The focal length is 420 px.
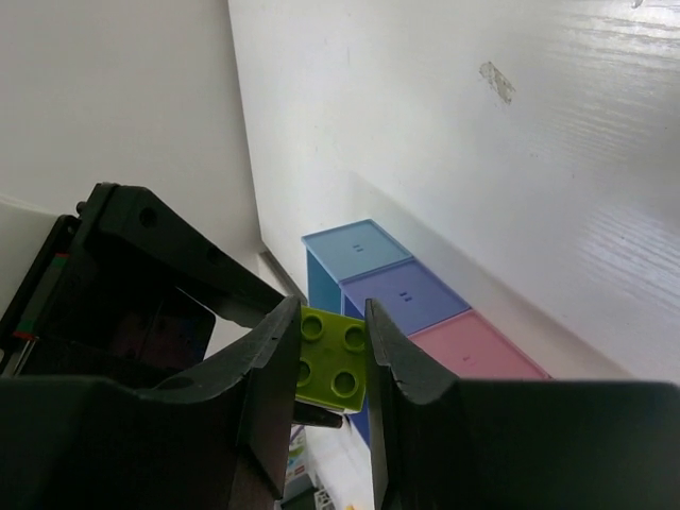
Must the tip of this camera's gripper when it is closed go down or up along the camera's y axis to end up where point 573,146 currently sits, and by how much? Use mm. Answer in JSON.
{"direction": "up", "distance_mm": 73}

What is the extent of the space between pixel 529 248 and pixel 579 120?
0.261 feet

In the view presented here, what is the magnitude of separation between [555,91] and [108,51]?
62.7cm

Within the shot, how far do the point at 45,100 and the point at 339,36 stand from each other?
0.471m

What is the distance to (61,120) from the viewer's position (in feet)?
1.979

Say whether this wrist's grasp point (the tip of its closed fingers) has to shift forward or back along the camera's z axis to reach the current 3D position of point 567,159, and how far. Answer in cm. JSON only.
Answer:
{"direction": "forward", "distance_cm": 6.5}

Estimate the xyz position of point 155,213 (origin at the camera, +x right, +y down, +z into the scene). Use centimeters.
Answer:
(-7.3, -1.5, 15.6)

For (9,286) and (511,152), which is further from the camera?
(511,152)

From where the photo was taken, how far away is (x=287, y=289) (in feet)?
2.477

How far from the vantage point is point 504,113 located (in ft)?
0.792

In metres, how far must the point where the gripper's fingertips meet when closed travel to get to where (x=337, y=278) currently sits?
0.192

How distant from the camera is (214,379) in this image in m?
0.076

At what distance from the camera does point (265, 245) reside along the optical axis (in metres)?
0.879

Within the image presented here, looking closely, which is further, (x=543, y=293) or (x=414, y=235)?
(x=414, y=235)

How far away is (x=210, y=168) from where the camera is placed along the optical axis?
74.5cm

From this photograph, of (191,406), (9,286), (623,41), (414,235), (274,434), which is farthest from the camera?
(414,235)

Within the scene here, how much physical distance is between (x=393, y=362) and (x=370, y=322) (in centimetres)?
2.9

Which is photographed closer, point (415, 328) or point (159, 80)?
point (415, 328)

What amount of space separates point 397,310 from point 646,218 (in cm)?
17.2

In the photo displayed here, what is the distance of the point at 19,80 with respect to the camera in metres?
0.560

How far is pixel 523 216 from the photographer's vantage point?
25.0 centimetres

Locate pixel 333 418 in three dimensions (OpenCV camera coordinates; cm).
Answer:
(-0.7, 7.3, 18.4)

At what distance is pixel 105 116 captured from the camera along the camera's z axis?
24.73 inches

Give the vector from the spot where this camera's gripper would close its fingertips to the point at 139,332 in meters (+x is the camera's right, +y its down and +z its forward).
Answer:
(-0.081, 0.014, 0.022)

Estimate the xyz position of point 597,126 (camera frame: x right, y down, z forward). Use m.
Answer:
(0.118, -0.059, 0.196)

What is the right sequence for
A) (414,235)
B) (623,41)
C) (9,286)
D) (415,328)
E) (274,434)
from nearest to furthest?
(274,434), (9,286), (623,41), (415,328), (414,235)

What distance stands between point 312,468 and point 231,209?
680mm
